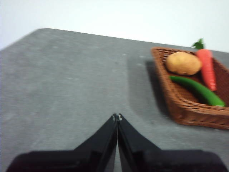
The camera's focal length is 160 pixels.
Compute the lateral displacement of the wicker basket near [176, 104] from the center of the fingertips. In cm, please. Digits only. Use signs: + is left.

-9.8

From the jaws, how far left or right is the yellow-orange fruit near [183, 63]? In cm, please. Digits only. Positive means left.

-17.7

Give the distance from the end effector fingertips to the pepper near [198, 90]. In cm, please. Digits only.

29.2

